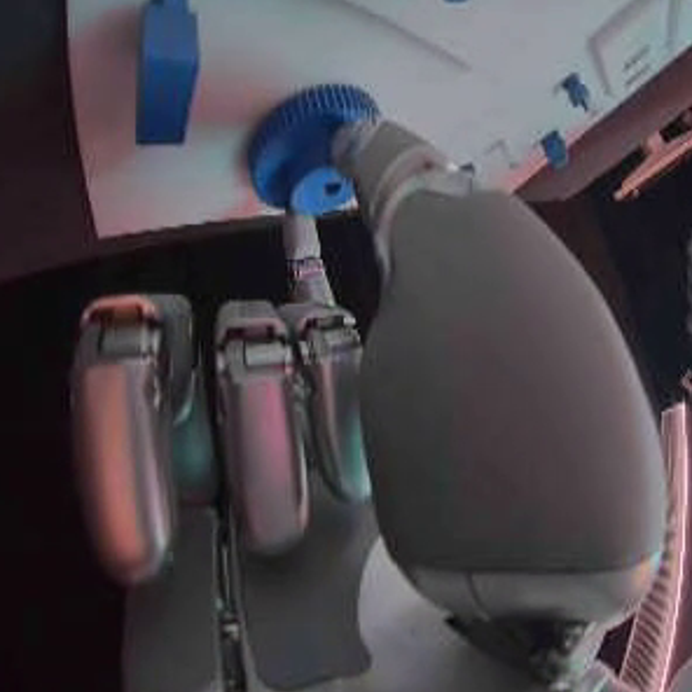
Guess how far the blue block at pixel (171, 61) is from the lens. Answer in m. About 0.047 metres from the camera.
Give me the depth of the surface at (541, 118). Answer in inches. Maybe 6.8 inches.
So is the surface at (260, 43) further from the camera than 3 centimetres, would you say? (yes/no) yes
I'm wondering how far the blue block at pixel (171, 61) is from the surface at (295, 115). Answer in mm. About 58 millimetres apart.
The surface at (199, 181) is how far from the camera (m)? About 0.117 metres.
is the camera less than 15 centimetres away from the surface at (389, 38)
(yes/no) yes
